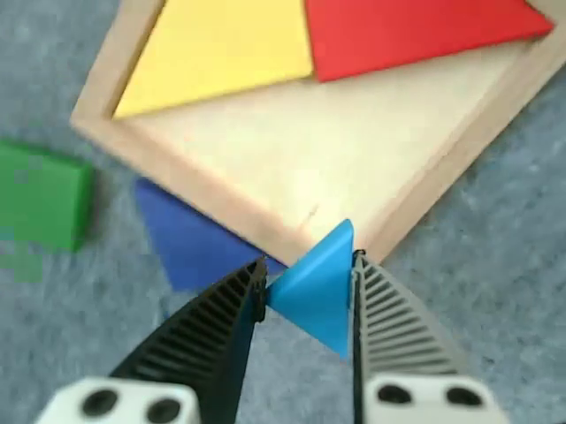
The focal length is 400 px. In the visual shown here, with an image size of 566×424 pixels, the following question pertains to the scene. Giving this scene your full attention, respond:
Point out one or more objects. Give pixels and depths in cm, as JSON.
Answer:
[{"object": "small light blue triangle", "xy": [314, 292], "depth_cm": 11.9}, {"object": "dark blue triangle", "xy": [181, 243], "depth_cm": 15.7}, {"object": "green square", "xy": [40, 195], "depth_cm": 15.3}]

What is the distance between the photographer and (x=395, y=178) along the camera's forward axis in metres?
0.143

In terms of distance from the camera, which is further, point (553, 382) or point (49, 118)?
point (553, 382)

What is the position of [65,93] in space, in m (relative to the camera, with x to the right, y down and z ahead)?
(-0.080, -0.044, 0.148)

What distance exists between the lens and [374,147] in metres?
0.141

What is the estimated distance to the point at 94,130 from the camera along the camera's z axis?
14.3cm

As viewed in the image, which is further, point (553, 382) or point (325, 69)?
point (553, 382)

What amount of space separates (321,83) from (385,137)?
0.095 ft

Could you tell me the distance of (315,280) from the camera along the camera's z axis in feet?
0.386

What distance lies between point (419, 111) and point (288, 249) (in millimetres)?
68

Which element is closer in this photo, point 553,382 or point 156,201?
point 156,201

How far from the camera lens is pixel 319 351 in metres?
0.182

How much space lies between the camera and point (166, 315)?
0.598 ft

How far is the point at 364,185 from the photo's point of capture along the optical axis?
14.6cm

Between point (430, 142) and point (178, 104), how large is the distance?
3.45 inches

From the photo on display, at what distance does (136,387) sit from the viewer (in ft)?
0.246

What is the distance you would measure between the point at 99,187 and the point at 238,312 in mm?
92

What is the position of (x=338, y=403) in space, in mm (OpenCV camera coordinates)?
(27, 91, 192)
